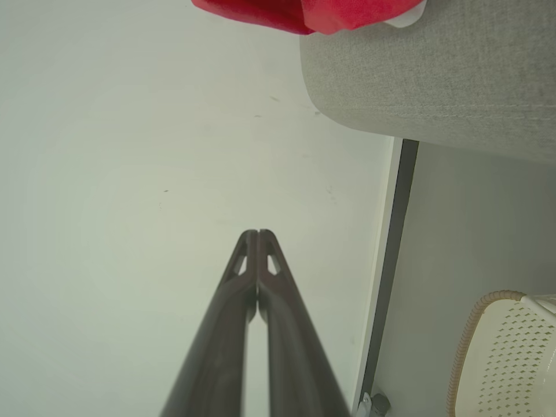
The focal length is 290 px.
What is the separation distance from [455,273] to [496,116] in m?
0.538

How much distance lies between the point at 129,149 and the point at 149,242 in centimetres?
21.2

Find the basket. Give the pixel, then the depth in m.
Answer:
(546,359), 0.397 m

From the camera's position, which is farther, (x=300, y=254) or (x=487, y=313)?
(x=300, y=254)

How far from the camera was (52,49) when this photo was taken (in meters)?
0.494

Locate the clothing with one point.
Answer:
(303, 11)

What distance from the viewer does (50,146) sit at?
54.3 cm

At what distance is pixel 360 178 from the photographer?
2.249 ft

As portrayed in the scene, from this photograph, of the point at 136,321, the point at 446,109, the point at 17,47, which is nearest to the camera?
the point at 446,109

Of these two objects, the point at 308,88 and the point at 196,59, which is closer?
the point at 308,88

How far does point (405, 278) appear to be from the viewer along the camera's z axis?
2.514 feet

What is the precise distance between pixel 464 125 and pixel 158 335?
81.7 cm

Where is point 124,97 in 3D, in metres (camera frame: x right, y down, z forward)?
(-0.291, -0.211, 0.545)

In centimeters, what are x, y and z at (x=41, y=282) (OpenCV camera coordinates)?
(-55.3, 17.1, 62.7)

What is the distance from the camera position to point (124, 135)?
1.860 feet

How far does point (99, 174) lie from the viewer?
0.580 m

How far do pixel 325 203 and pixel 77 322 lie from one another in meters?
0.696

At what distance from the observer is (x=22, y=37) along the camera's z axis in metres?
0.478

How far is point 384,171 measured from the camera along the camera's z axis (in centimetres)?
68.8
